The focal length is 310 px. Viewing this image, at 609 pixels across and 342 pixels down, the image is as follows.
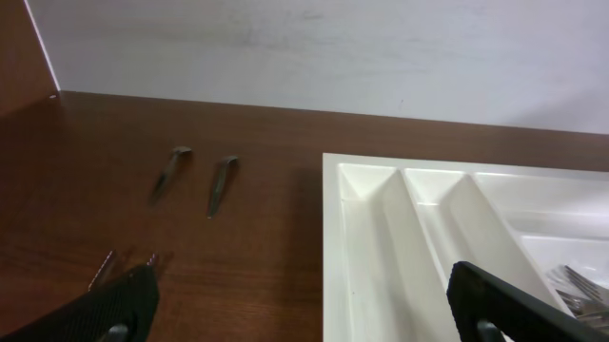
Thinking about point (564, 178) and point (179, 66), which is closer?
point (564, 178)

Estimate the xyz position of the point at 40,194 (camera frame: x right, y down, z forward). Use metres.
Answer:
(-0.316, 0.027, 0.364)

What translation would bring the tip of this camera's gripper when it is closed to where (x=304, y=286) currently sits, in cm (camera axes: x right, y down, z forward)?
(0.0, 7.0, 18.3)

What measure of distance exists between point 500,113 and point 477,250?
39.6 cm

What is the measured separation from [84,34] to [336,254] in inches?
25.36

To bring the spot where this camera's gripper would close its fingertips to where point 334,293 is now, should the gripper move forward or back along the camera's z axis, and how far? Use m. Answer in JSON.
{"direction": "forward", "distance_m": 0.115}

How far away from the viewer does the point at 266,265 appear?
0.970 feet

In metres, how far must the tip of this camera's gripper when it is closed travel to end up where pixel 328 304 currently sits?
0.121

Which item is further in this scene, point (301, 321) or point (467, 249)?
point (467, 249)

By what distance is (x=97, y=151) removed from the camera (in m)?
0.450

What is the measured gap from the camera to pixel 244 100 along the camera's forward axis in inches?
24.49

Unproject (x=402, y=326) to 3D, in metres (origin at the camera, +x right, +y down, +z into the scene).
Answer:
(0.080, 0.127, 0.251)

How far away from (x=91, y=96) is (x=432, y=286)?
27.62 inches

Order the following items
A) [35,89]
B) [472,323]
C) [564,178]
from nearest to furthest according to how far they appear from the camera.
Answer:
[472,323]
[564,178]
[35,89]

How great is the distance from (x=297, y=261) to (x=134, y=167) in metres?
0.271

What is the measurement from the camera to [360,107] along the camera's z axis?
61.2cm

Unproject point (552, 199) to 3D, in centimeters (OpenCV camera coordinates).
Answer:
(30.0, 3.3, 37.2)

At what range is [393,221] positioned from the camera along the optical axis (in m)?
0.337

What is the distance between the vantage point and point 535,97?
572mm

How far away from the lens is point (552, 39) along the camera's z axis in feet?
1.712

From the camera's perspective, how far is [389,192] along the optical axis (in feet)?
1.181

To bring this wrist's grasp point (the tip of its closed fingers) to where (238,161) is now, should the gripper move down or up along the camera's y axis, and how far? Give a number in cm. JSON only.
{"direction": "up", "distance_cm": 4.8}

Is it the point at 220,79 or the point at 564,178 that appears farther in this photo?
the point at 220,79

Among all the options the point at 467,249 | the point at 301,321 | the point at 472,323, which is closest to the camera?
the point at 472,323

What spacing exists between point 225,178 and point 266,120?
190 mm

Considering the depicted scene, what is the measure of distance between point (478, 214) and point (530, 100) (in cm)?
39.2

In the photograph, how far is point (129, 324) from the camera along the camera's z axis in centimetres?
8.2
